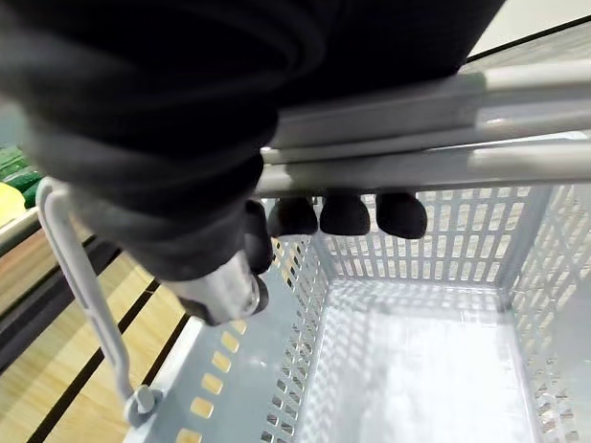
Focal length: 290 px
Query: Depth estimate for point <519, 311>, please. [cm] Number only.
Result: 29.0
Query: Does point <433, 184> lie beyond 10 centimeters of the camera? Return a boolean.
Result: false
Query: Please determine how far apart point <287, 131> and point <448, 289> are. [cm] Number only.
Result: 32.9
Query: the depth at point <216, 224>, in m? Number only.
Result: 0.062
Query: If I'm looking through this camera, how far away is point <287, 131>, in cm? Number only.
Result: 8.9
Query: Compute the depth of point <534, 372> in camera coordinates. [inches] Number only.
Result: 9.8
